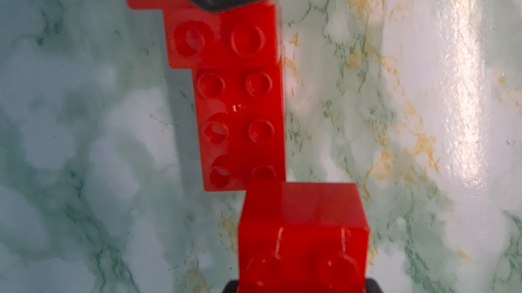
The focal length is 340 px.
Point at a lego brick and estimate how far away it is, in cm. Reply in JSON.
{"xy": [303, 224], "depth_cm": 7.8}
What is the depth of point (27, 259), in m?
0.17
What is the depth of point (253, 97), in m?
0.11
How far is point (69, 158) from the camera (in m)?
0.16
